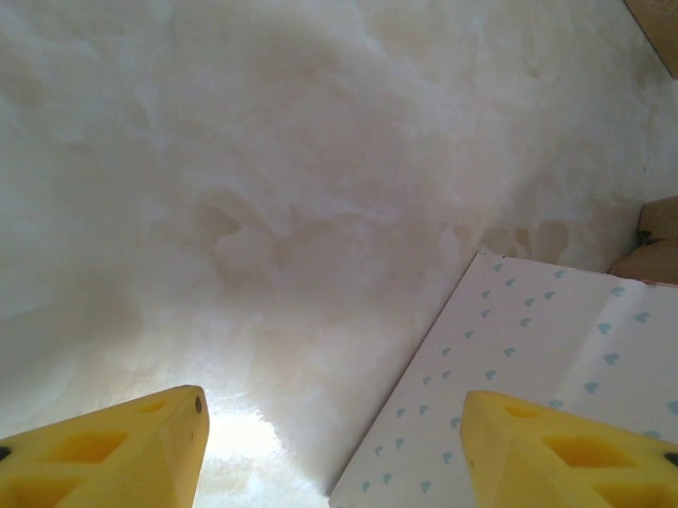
Compute the depth of pixel (409, 378) in camera coordinates.
That's 15.5 centimeters.
Pixel (329, 266) — depth?
Roughly 13.8 centimeters.
Pixel (605, 118) or pixel (271, 199), which one's closer?
Pixel (271, 199), I think.
Pixel (609, 222): how much farther than pixel (557, 459)?
I'd say 15.3 centimeters.
Tell me the distance from the camera to pixel (300, 453).
Maybe 14.1 centimeters.
Between pixel (605, 118) and pixel (557, 459), what's the distance?
Approximately 19.9 centimeters.
Checking: how far is pixel (329, 266) from pixel (300, 453)?
Roughly 6.5 centimeters.
